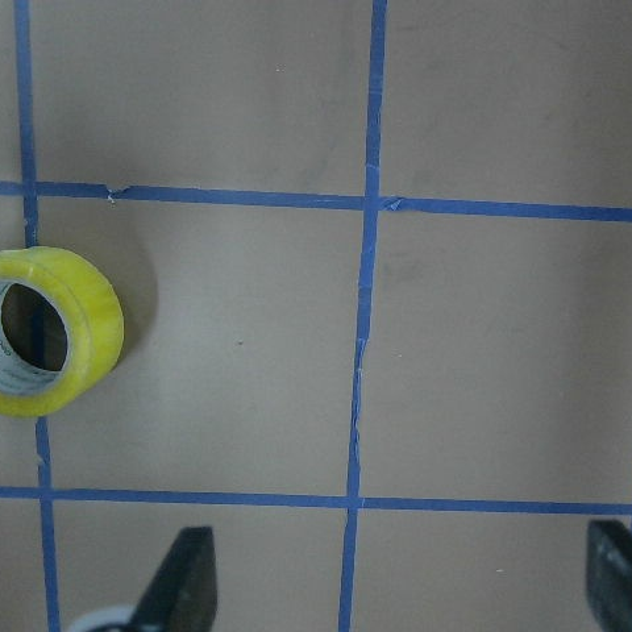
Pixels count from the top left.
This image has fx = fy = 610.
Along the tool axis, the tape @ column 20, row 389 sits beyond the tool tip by 27 cm.
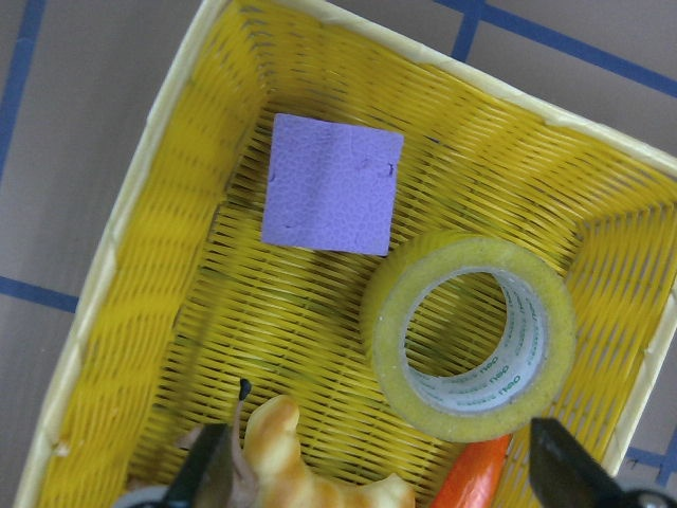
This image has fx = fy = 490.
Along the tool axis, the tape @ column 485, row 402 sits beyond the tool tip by 11 cm.
